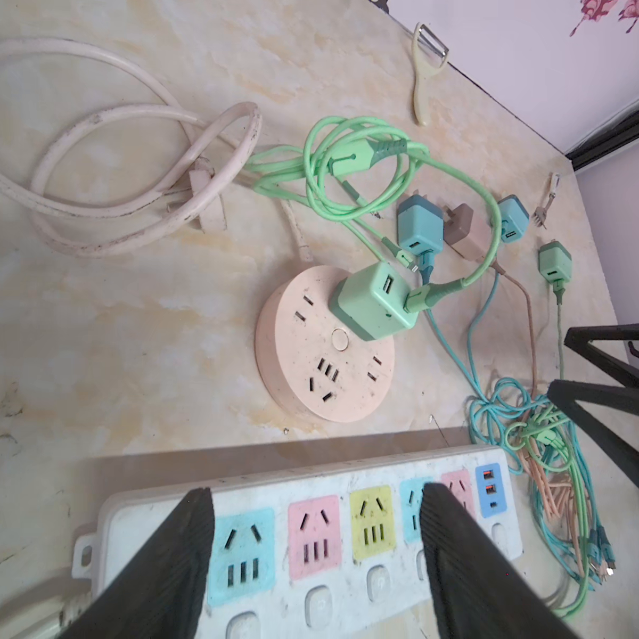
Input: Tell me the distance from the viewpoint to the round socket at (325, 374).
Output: 22.9 cm
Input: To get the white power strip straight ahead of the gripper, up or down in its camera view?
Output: Down
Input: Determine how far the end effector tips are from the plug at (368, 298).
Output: 13.4 cm
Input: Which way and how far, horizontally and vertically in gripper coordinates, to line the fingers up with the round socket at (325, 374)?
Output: 0.9 cm to the right, 5.3 cm down
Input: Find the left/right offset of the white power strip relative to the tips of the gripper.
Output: 0.3 cm to the right
